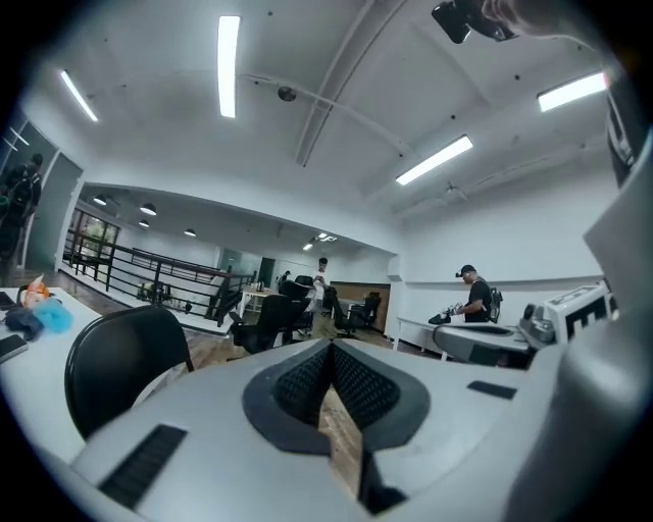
[INFO] depth of the point at (350, 179): 3.21 m
[INFO] spatial distance the point at (413, 190) to the point at (350, 179): 1.41 m
[INFO] foreground pick, the point at (456, 233) vs the point at (371, 239): The point at (456, 233)
[INFO] the point at (380, 184) distance from lens: 3.01 m
